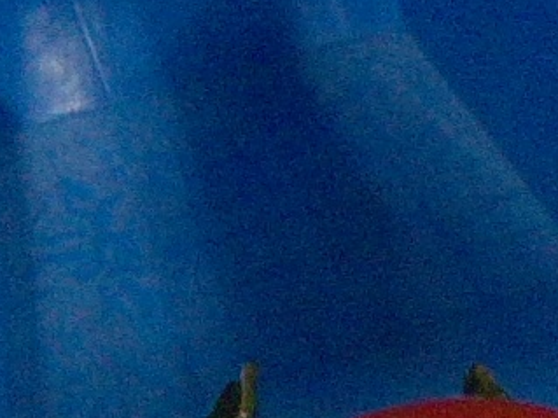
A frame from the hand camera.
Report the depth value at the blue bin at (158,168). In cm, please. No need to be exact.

46 centimetres

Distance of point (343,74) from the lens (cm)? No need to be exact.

50 centimetres

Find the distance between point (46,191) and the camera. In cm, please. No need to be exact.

45 centimetres

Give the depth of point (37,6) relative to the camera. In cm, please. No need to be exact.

45 centimetres

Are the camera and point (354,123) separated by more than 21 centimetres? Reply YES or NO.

YES

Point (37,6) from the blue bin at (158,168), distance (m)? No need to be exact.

0.12 metres

